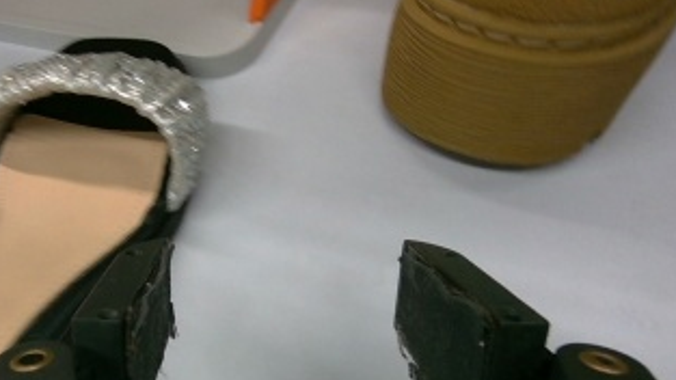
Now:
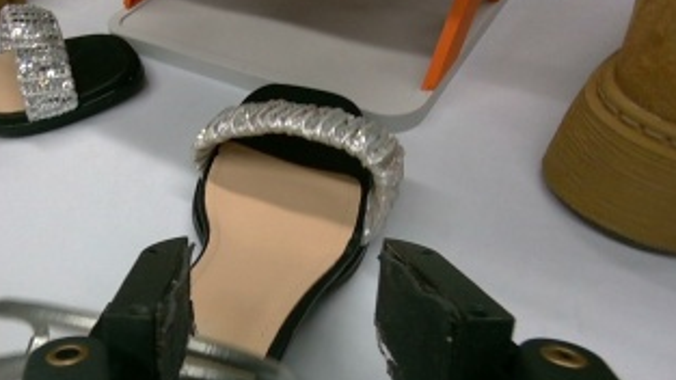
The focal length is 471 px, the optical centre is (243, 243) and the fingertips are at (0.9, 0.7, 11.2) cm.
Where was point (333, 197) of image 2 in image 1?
[135, 161]
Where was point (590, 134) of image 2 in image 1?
[409, 41]
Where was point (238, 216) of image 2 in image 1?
[26, 200]
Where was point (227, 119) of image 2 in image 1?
out of view
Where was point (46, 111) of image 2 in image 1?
out of view
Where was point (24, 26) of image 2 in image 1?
out of view
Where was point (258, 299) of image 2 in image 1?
[18, 289]
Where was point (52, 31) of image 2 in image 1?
out of view
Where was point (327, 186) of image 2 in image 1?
[130, 148]
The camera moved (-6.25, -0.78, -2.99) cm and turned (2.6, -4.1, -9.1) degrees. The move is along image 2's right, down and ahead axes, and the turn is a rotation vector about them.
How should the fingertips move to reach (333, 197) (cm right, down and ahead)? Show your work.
In image 1: (135, 161)
Lens distortion: small
Corrected for the turn = (135, 161) rotated by (-2.6, 4.1, 9.1) degrees = (183, 171)
Parallax in x = 183 − 333 = -150 px
Pixels from centre = 183 − 243 = -60 px
Depth = (focal length × move right − pixels from centre × move ahead) ÷ parallax = (471 × (-6.25) − (-60) × (-2.99)) ÷ (-150) = (-2943.75 − 179.4) ÷ (-150) = -3123.15 ÷ (-150) = 20.8 cm
Right of the camera = (x − centre x) × depth ÷ focal length = (333 − 243) × 20.8 ÷ 471 = 4.0 cm
Down from the camera = (y − centre y) × depth ÷ focal length = (197 − 243) × 20.8 ÷ 471 = -2.0 cm
Offset = (right, down, depth) − fingertips = (4.0, -2.0, 20.8) − (0.9, 0.7, 11.2) = (3.1, -2.7, 9.6) cm
Would closing now pinch that exact spot? no
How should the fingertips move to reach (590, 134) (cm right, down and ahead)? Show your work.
In image 1: (409, 41)
Lens distortion: small
Corrected for the turn = (409, 41) rotated by (-2.6, 4.1, 9.1) degrees = (474, 92)
Parallax in x = 474 − 590 = -116 px
Pixels from centre = 474 − 243 = 231 px
Depth = (focal length × move right − pixels from centre × move ahead) ÷ parallax = (471 × (-6.25) − 231 × (-2.99)) ÷ (-116) = (-2943.75 − (-690.69)) ÷ (-116) = -2253.06 ÷ (-116) = 19.4 cm
Right of the camera ≈ 14.5 cm
Down from the camera ≈ -4.5 cm
Offset = (right, down, depth) − fingertips = (14.5, -4.5, 19.4) − (0.9, 0.7, 11.2) = (13.6, -5.2, 8.2) cm
Would closing now pinch that exact spot? no
